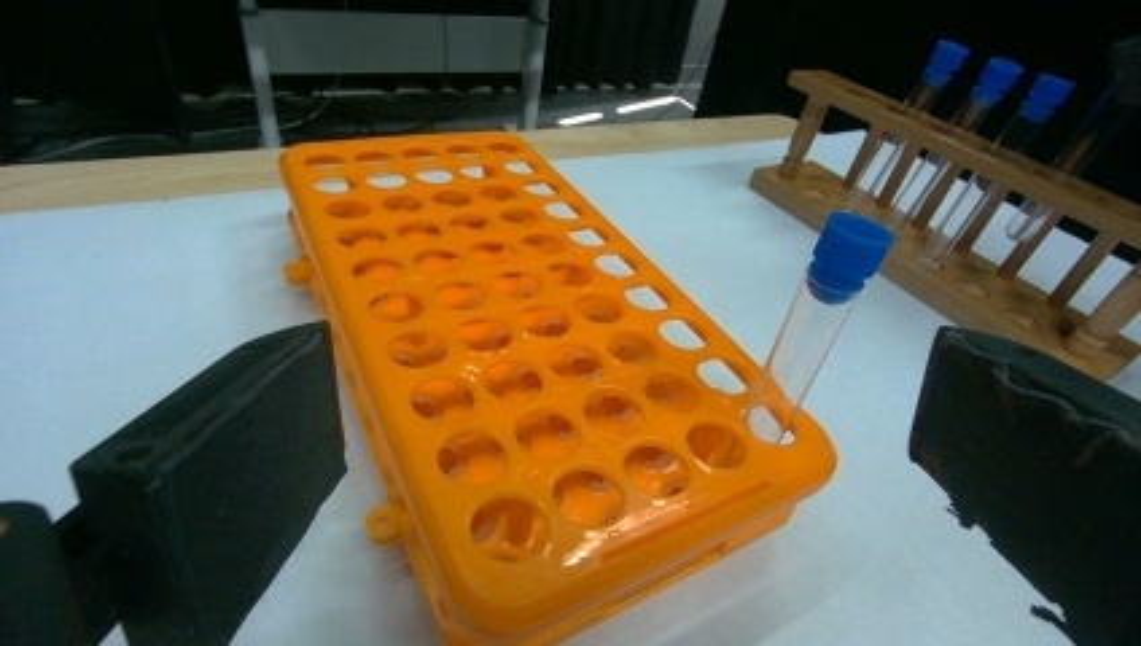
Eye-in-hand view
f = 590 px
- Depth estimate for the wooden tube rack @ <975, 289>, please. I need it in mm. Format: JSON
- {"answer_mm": 345}
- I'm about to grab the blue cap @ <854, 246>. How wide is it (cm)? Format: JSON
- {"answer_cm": 1.5}
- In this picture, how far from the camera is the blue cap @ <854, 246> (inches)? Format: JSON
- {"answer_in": 5.5}
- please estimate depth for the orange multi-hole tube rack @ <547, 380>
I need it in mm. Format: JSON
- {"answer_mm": 182}
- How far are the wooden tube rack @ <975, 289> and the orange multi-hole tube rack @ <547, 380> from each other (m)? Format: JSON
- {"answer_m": 0.299}
